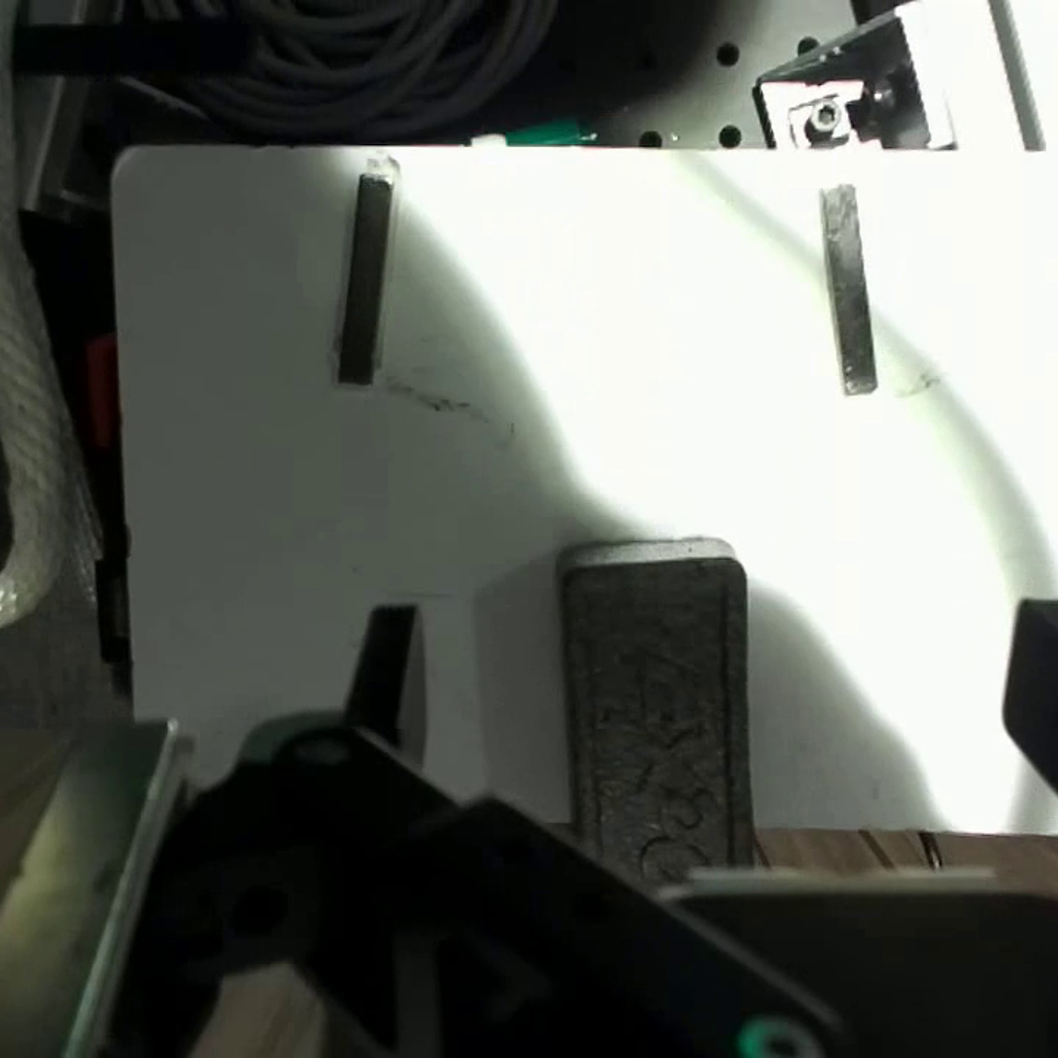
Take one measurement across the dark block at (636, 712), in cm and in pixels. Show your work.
True size ≈ 5.0 cm
Edge pixels: (566, 716), (747, 707)
Size in the image = √((747 − 566)² + (716 − 707)²) = 181 px
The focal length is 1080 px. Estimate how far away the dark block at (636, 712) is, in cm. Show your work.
Depth = focal length × true size ÷ size in the image = 1080 × 5.0 ÷ 181 = 29.8 cm
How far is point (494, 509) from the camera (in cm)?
31.7
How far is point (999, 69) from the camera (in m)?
0.297
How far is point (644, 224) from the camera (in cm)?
30.5
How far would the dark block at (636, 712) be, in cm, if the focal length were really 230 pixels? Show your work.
Depth = focal length × true size ÷ size in the image = 230 × 5.0 ÷ 181 = 6.4 cm
